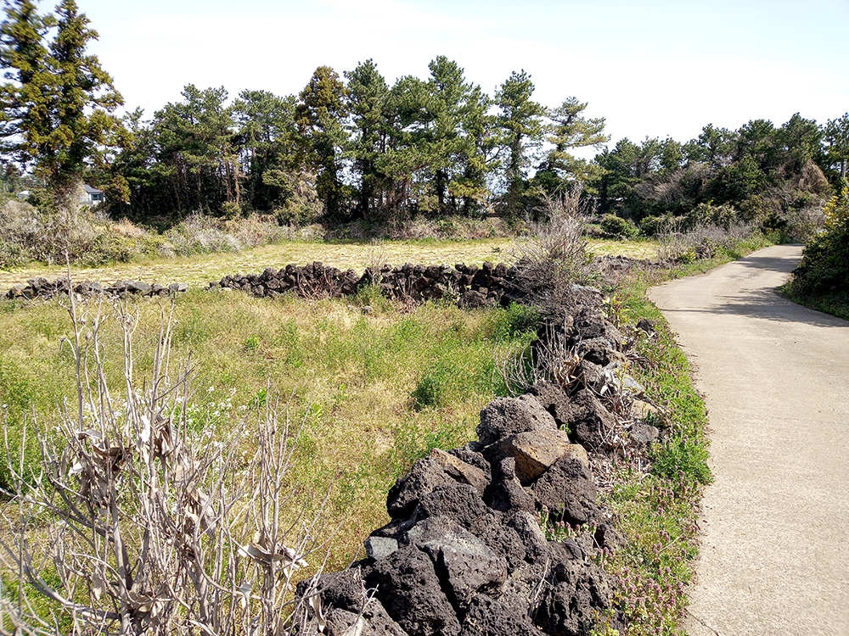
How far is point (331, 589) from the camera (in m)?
2.31
